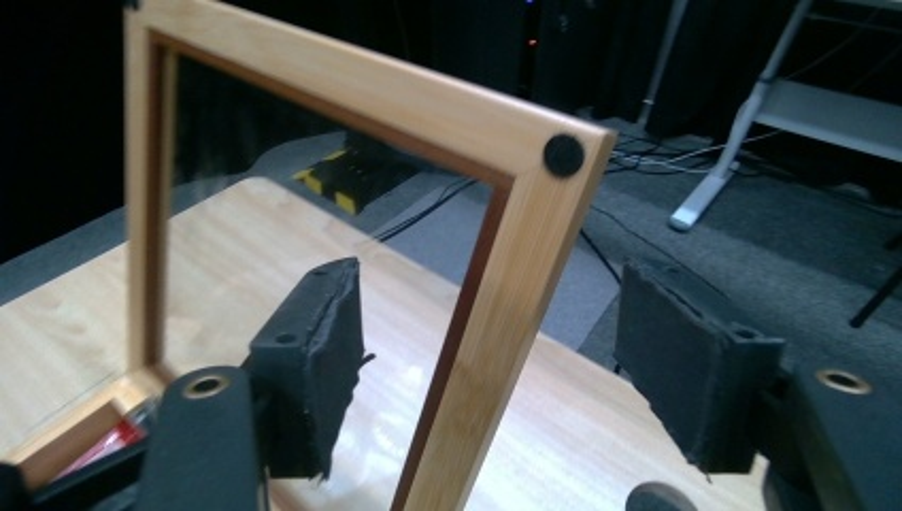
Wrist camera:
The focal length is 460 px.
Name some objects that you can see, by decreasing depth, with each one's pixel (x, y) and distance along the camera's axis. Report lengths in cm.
black cable: [656, 150], 182.1 cm
black cable: [658, 150], 181.9 cm
grey metal desk: [834, 118], 139.3 cm
red packet: [126, 433], 28.3 cm

